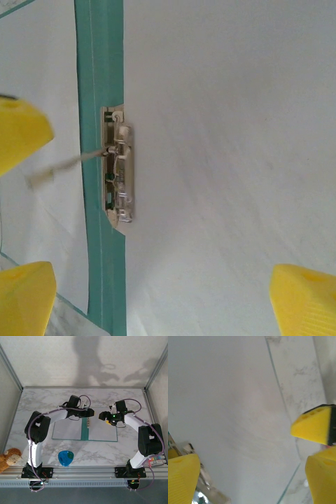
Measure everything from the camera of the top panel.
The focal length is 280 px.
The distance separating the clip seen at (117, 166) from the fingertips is 0.125 meters.
